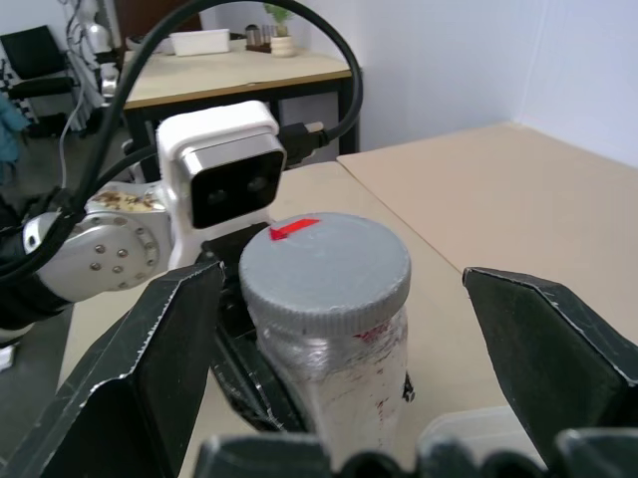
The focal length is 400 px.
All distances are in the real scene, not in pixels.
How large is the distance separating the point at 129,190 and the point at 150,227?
1.18 inches

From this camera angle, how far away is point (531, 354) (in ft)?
0.248

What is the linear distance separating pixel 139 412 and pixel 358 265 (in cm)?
7.4

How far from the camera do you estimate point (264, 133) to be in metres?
0.160

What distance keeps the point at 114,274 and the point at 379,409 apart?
0.182 meters

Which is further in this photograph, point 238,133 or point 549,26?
point 549,26

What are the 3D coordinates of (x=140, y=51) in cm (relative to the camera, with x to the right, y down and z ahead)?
(-7.1, -7.7, 15.9)

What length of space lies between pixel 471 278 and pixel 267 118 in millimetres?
104

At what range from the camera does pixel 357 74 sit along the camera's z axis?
206 mm

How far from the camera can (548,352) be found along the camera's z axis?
2.78 inches

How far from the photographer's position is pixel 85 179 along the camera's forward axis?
16.9cm

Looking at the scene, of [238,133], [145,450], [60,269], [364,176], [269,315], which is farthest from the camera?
[364,176]

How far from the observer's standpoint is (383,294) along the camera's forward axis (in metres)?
0.108

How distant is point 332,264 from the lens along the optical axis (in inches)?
4.73

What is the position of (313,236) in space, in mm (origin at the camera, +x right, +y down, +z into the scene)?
(0, -1, 139)

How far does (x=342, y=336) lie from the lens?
10.8cm

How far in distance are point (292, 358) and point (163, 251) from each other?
0.159 m

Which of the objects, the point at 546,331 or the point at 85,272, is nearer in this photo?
the point at 546,331

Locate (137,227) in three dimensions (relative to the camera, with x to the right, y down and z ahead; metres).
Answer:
(-0.104, -0.007, 0.230)

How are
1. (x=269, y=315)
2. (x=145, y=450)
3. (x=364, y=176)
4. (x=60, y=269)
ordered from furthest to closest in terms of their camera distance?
(x=364, y=176) > (x=60, y=269) > (x=269, y=315) > (x=145, y=450)

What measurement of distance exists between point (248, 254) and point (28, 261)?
139mm

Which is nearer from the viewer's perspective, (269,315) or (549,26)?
(269,315)

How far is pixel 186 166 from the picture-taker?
146 mm
